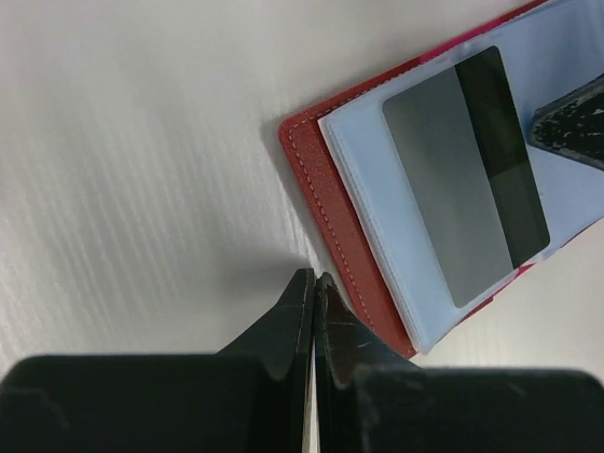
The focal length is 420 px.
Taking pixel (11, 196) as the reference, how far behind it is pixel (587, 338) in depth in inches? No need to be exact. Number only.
4

